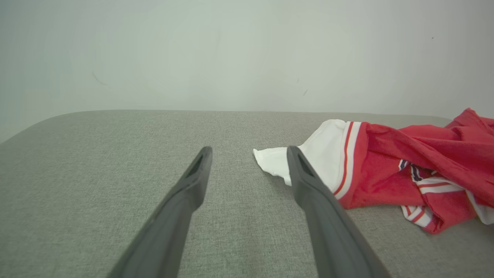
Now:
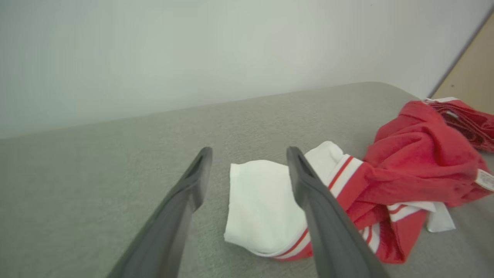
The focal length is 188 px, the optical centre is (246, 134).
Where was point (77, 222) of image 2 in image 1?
[186, 155]
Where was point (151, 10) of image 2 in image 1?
[244, 37]
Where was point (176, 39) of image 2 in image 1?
[256, 60]
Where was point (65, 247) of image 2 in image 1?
[179, 166]
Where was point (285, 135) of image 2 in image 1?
hidden
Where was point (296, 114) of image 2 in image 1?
hidden
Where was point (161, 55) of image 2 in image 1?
[243, 70]
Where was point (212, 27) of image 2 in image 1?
[286, 53]
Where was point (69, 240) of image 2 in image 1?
[182, 163]
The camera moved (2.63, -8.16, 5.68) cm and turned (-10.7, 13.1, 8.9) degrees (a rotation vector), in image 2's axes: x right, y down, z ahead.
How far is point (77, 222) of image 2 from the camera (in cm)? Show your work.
In image 1: (186, 155)
Lens distortion: too large to triangulate
Estimated depth: about 16.5 cm
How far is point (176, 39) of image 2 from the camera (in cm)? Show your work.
In image 1: (256, 60)
Lens distortion: small
Corrected for the turn = (256, 60) rotated by (10.7, -13.1, -8.9) degrees = (195, 16)
Disparity in y = 16 - 39 = -23 px
Pixels from centre = 16 - 134 = -118 px
Depth = (focal length * move down - pixels from centre * move ahead) / disparity = (188 * (-8.16) - (-118) * 5.68) / (-23) = (-1534.08 - (-670.24)) / (-23) = -863.84 / (-23) = 37.6 cm
